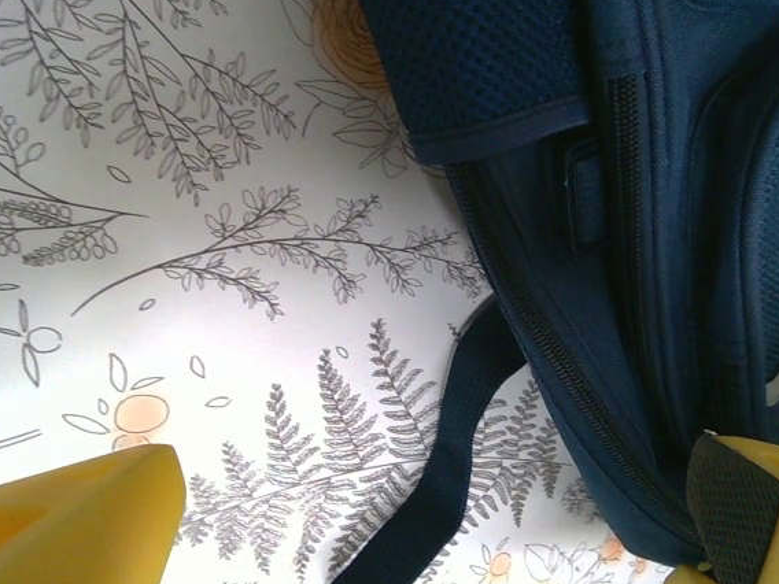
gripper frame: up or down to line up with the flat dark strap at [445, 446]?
down
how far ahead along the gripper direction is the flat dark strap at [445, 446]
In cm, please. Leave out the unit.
7.5
